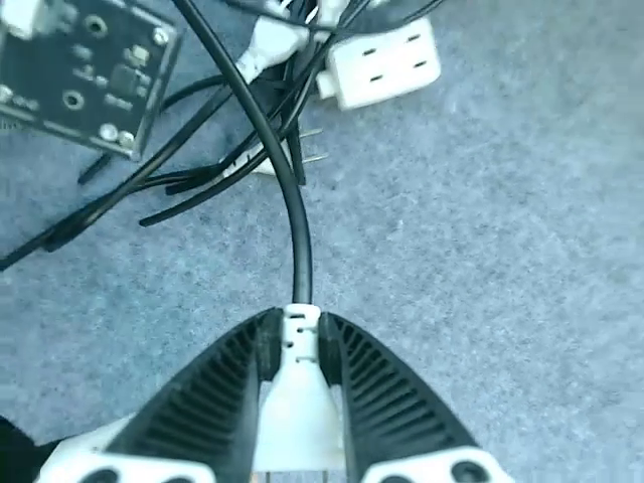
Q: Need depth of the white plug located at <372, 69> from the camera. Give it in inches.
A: Roughly 8.1 in.
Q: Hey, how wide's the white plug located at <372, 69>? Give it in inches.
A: Roughly 1.1 in.
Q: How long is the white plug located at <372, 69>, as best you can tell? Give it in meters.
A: Roughly 0.057 m.
